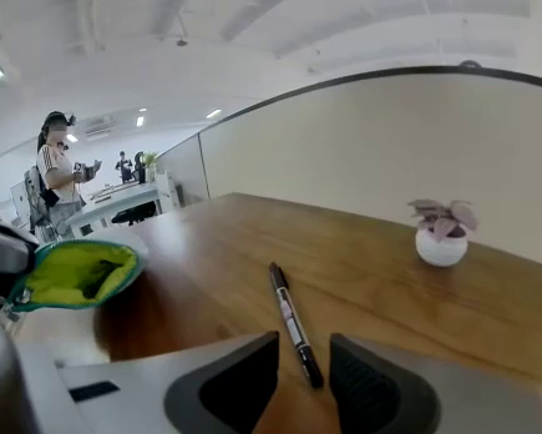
Q: depth check: the white pot at (444, 243) vs the spot at pixel (214, 162), which is farther
A: the spot at pixel (214, 162)
Q: Please report the distance between the lens and the black pen at (290, 323). [cm]
A: about 13.1 centimetres
Q: What depth would a depth sensor at the camera report for the spot at pixel (332, 173) (cm)?
A: about 37.4 centimetres
Q: For this image, is the spot at pixel (150, 95) less than 200 centimetres away from the camera? Yes or no?
A: no
Q: From where this photo was taken, how far away is the spot at pixel (130, 206) (cm)?
A: about 113.6 centimetres
Q: What depth does the camera see the spot at pixel (401, 94) at (cm)?
A: about 22.9 centimetres
Q: What's the camera depth reading for the spot at pixel (450, 241) (cm)?
A: about 14.1 centimetres
Q: Work out how far the spot at pixel (150, 200) is from the camera's viewpoint. [cm]
A: about 119.0 centimetres
